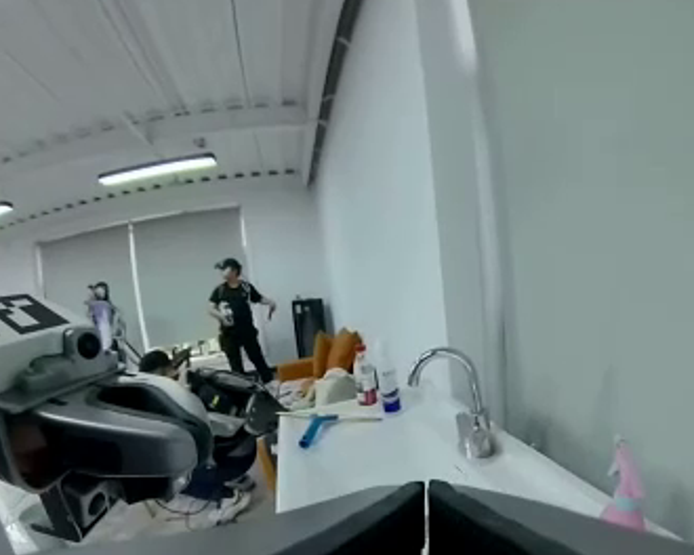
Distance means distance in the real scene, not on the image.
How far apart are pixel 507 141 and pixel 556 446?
856mm

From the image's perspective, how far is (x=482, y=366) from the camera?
0.882 m

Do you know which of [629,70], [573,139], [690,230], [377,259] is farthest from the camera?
[377,259]

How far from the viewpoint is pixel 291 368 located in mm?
2746

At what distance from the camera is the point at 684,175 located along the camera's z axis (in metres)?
0.326

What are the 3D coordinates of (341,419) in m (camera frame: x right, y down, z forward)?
(-0.029, 0.436, 0.935)

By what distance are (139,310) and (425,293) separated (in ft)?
15.077

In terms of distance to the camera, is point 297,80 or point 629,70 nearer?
point 629,70

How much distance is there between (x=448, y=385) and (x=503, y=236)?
0.476 metres

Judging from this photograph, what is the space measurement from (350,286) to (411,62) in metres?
1.715

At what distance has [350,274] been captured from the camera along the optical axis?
244.9cm

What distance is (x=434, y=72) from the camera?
2.890ft

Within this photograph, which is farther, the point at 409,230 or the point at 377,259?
the point at 377,259

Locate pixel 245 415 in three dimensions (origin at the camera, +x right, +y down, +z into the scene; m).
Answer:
(-0.587, 0.735, 1.677)

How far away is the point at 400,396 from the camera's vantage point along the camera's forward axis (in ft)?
3.422

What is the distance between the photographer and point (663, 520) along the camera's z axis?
0.306 m

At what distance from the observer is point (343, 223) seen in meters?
2.504

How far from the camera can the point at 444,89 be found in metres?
0.885

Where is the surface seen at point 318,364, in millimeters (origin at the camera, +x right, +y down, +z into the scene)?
(-233, 666, 2434)

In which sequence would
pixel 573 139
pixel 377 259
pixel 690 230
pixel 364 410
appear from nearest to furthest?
pixel 690 230, pixel 573 139, pixel 364 410, pixel 377 259

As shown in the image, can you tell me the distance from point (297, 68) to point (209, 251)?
9.140 feet

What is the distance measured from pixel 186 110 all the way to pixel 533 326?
3232mm
